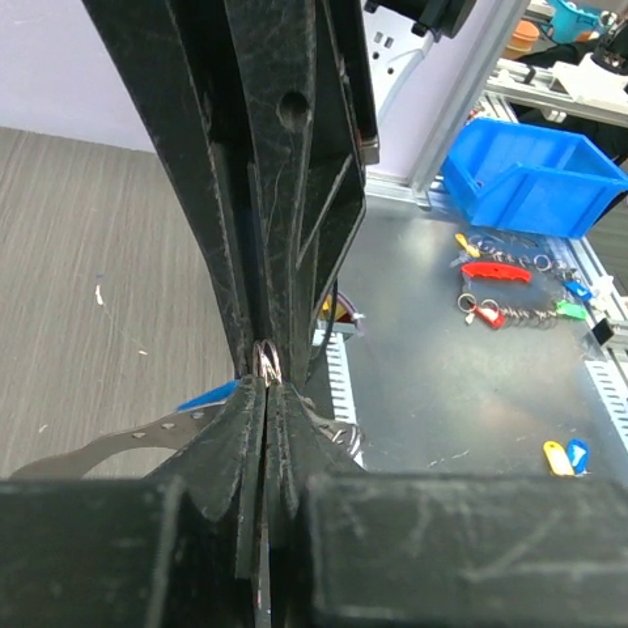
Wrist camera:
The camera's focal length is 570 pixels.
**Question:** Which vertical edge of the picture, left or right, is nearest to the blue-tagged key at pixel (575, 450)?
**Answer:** right

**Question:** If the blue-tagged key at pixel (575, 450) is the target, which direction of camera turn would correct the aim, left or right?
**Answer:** right

